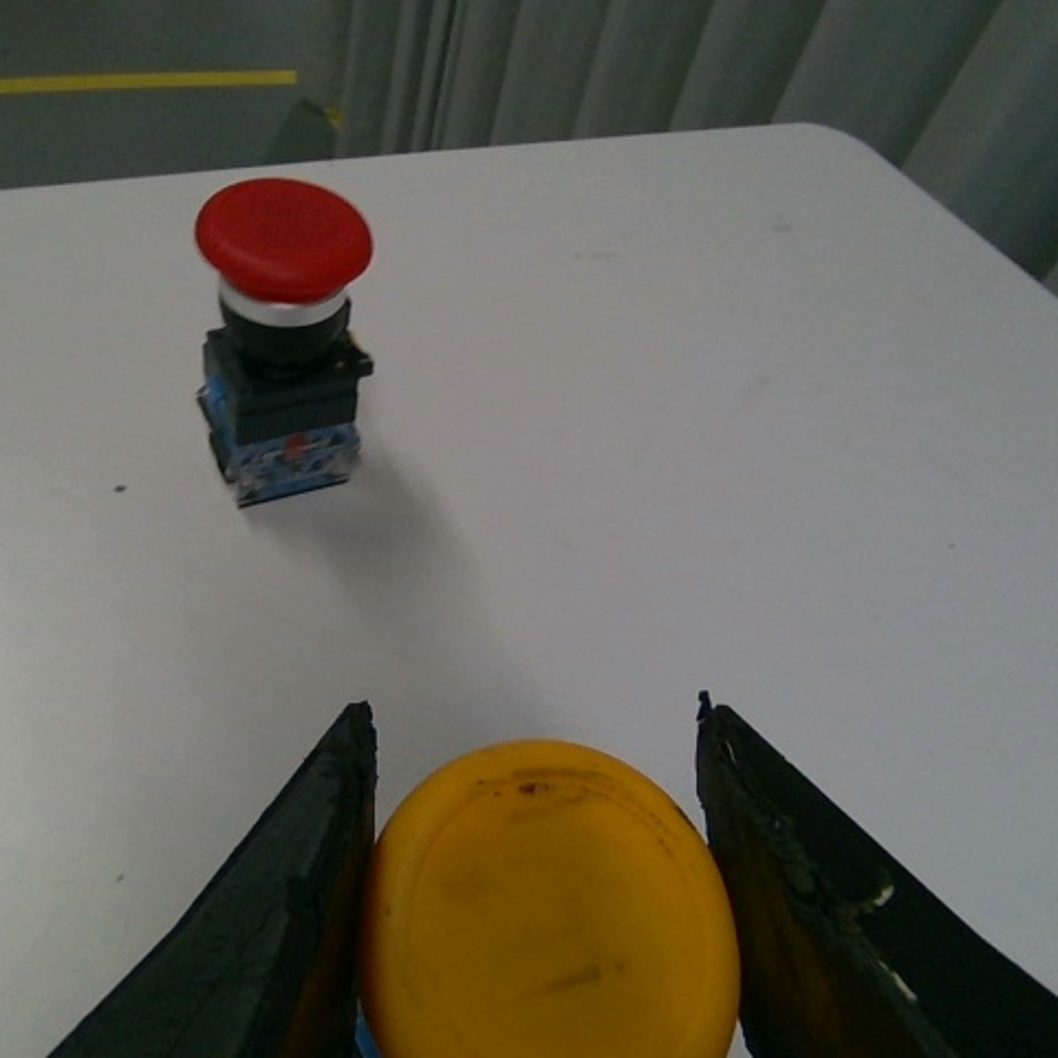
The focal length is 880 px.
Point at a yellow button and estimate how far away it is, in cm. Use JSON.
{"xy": [545, 913], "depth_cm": 7.9}
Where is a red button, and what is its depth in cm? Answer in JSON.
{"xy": [287, 241], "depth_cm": 18.6}
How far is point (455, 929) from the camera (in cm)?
7.7
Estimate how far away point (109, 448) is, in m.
0.24
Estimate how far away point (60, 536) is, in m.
0.22
